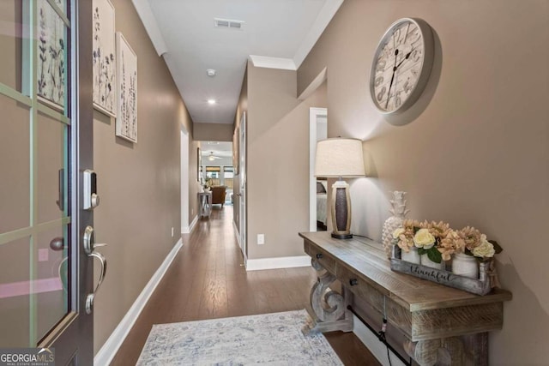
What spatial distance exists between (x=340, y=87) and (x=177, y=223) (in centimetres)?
327

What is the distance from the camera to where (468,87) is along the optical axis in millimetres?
1015

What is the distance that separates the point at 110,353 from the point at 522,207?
221cm

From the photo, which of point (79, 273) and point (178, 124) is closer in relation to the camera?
point (79, 273)

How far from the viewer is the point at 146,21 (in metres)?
2.29

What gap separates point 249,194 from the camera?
10.5 feet

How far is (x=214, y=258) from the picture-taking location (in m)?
3.64

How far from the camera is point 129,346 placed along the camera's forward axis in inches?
67.2

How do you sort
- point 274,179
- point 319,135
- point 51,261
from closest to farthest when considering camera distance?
point 51,261 < point 274,179 < point 319,135

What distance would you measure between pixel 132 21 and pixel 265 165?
1.92 meters

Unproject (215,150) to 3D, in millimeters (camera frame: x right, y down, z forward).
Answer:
(-2677, -1485, 11508)

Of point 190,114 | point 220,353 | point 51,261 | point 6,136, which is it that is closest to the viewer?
point 6,136

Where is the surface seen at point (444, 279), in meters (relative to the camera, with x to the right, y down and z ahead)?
(0.62, 0.35, 0.92)

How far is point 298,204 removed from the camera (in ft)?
11.0

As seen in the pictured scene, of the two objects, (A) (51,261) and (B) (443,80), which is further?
(B) (443,80)

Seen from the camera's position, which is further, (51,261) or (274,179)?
(274,179)

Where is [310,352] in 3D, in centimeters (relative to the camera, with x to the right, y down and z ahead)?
(24, 111, 164)

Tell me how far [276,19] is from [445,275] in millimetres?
2473

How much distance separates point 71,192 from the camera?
0.70 metres

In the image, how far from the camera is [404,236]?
1015 mm

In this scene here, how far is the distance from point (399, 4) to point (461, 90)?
0.70 m

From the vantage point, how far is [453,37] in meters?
1.08

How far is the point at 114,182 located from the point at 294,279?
2076 millimetres
